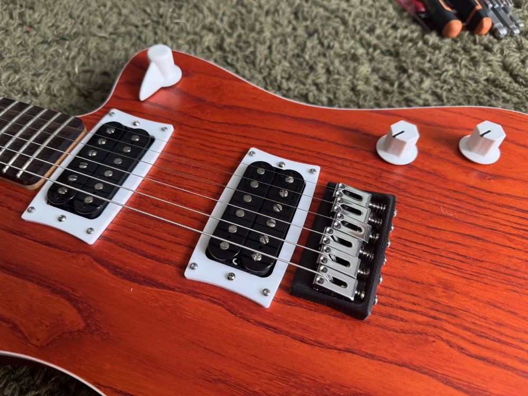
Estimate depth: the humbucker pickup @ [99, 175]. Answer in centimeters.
About 39 cm
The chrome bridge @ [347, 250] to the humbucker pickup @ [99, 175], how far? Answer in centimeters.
About 16 cm
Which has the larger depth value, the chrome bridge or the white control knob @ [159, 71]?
The white control knob
